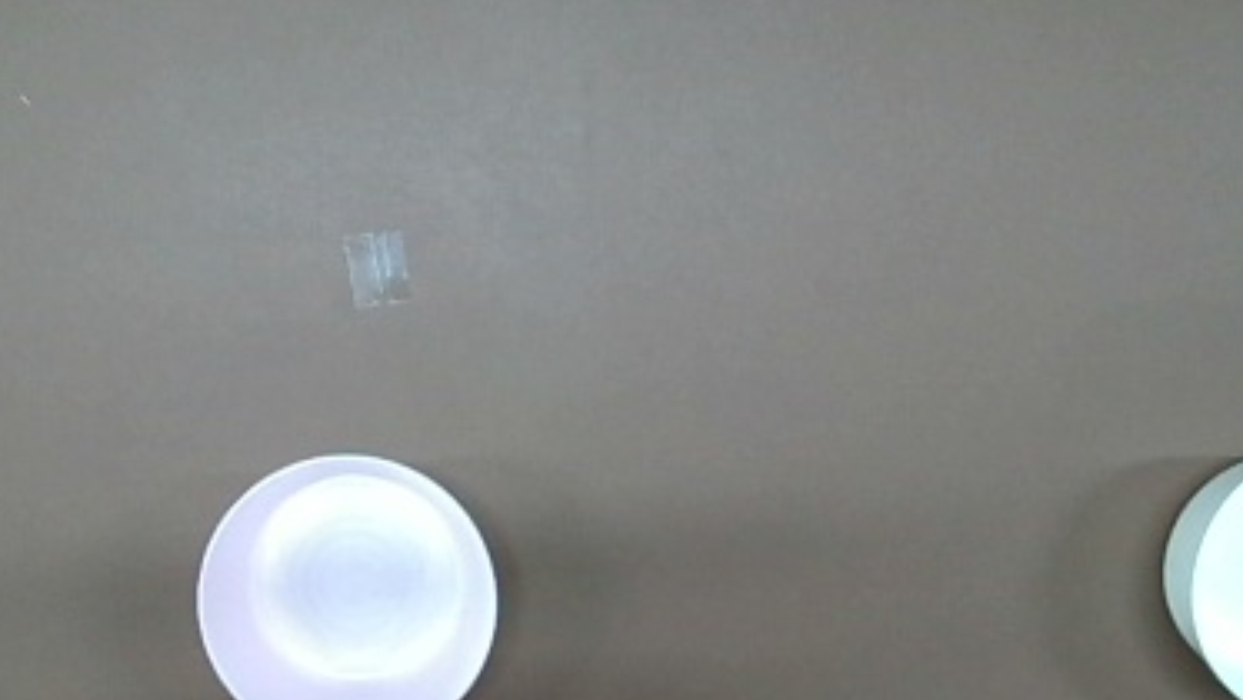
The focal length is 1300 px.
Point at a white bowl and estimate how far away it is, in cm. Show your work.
Position in the image: (348, 601)
Edge pixels: (198, 601), (494, 601)
Apparent size = 494 - 198 = 296 px
Actual size: about 12.2 cm
Depth = focal length * actual size / apparent size = 1300 * 12.2 / 296 = 53.6 cm
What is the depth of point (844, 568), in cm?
55.8
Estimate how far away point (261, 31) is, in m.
0.533
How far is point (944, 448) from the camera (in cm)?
55.3
